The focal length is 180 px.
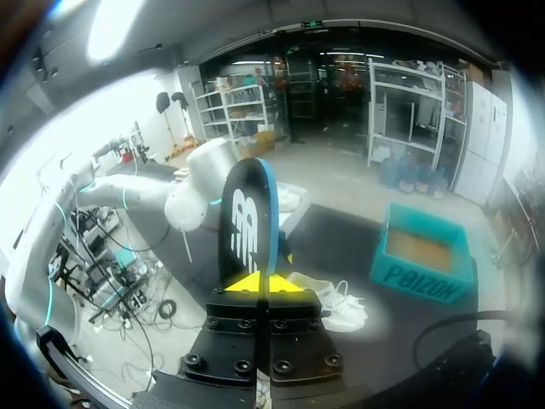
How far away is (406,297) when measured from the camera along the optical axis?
1.400 feet

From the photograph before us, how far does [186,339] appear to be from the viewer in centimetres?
102.5

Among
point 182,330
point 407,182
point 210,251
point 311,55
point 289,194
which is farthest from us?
point 311,55

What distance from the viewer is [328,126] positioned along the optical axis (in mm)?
4533

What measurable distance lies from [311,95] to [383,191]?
3683mm

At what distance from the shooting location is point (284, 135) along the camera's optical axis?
12.285ft

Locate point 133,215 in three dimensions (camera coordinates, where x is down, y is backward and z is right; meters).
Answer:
(0.067, -1.118, -1.037)

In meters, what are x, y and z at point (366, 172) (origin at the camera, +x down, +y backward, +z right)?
(-0.539, -2.509, 1.583)

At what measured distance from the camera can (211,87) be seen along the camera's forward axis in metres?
4.275

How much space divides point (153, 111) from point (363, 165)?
4.885 meters

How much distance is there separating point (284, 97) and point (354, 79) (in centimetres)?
154.6

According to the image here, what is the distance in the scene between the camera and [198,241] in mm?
818

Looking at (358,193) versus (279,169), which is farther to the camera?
(279,169)

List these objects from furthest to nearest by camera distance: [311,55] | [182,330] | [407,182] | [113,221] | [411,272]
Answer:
[311,55]
[113,221]
[407,182]
[182,330]
[411,272]

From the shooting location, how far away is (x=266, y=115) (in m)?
3.299

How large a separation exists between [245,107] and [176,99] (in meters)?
2.015

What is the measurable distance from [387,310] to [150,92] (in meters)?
5.450

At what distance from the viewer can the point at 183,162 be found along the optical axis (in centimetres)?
399.0

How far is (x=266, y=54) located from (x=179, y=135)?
10.653 feet

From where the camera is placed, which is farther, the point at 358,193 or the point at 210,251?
the point at 358,193

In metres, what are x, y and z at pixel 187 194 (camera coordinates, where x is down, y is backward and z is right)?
(-0.023, -0.328, -0.154)

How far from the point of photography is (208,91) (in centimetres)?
433.8

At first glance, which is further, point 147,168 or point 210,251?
point 147,168
